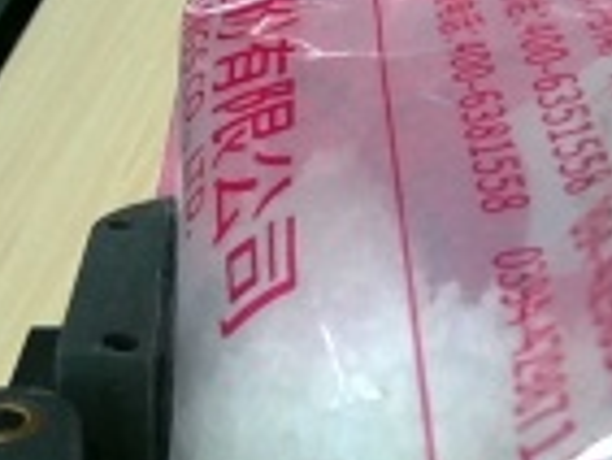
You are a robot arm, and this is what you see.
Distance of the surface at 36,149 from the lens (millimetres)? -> I'd say 411 mm.
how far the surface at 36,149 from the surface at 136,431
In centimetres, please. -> Roughly 35.3 cm in a straight line.
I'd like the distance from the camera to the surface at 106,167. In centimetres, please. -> Approximately 36.2 cm.
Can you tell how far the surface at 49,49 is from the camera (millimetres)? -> 452 mm, roughly.
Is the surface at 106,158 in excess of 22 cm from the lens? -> Yes
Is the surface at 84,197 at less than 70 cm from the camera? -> Yes
